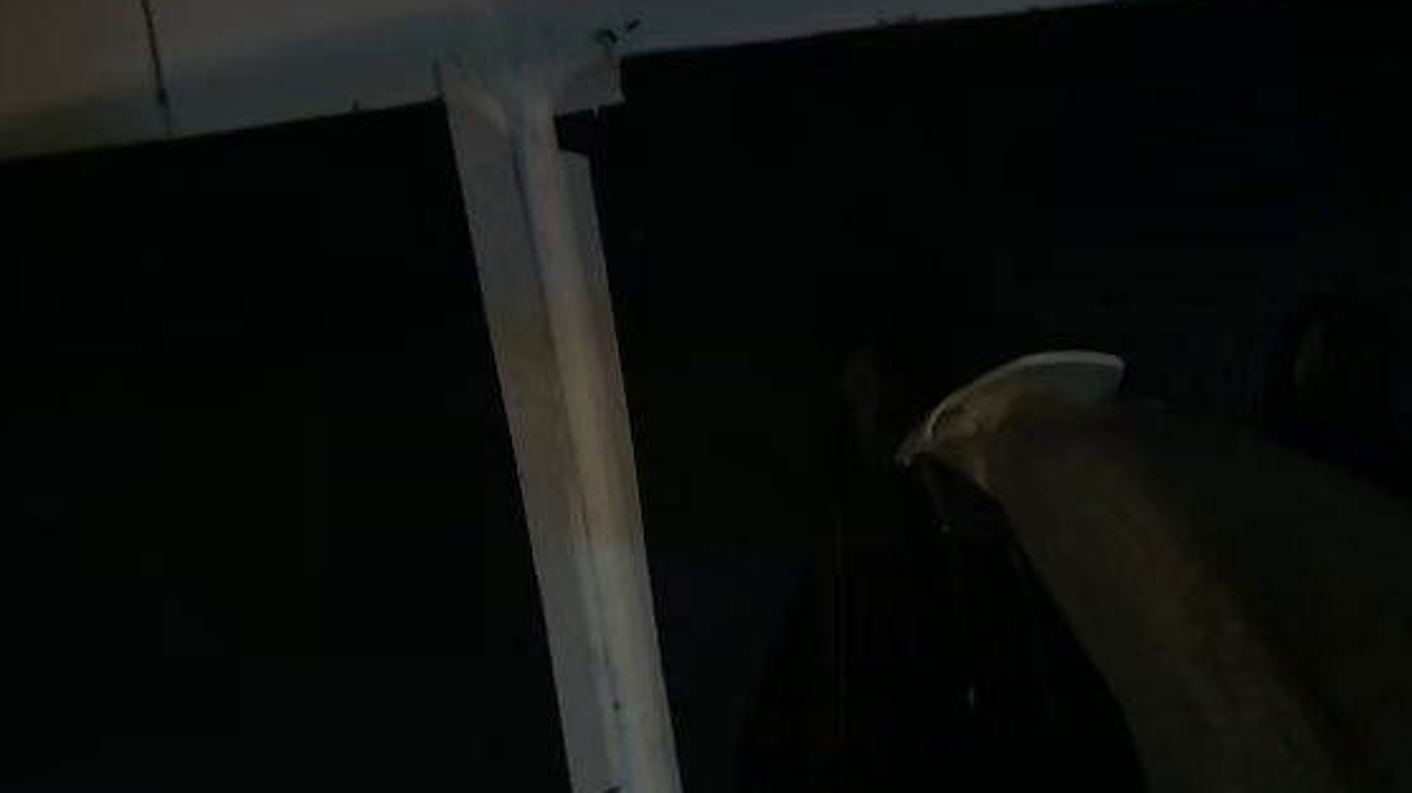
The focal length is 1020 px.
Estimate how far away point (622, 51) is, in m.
0.564
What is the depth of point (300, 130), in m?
0.555
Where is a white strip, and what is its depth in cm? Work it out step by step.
Position in the image: (526, 193)
Edge pixels: (528, 531), (640, 510)
Size in the image = sqrt((640 - 528)^2 + (531 - 510)^2) = 114 px
Physical size ≈ 6.4 cm
Depth = focal length * physical size / size in the image = 1020 * 6.4 / 114 = 57.3 cm
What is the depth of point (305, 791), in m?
0.572
